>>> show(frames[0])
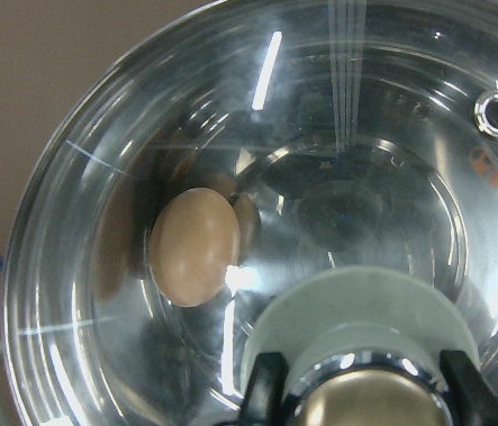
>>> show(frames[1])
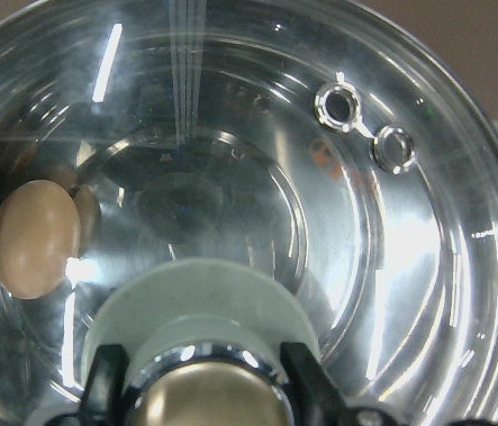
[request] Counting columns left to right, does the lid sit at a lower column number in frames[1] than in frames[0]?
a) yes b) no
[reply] a
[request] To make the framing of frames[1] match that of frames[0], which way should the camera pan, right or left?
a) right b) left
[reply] b
